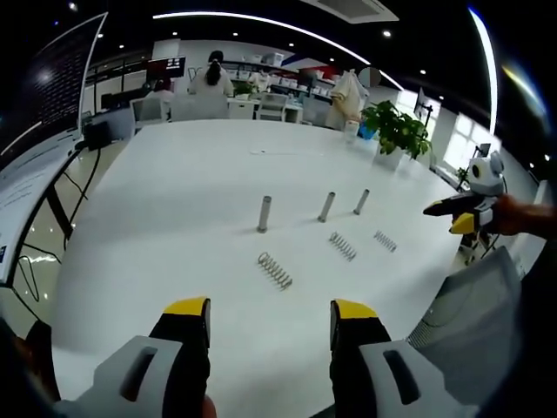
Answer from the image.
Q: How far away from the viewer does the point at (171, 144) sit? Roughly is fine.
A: About 21 inches from the camera.
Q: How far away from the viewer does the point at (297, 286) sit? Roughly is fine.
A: About 9 inches from the camera.
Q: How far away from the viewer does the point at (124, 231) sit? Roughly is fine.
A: About 9 inches from the camera.
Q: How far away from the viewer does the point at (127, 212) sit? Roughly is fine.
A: About 10 inches from the camera.
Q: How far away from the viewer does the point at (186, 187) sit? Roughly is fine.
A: About 13 inches from the camera.
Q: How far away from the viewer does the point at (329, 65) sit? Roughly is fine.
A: About 170 inches from the camera.
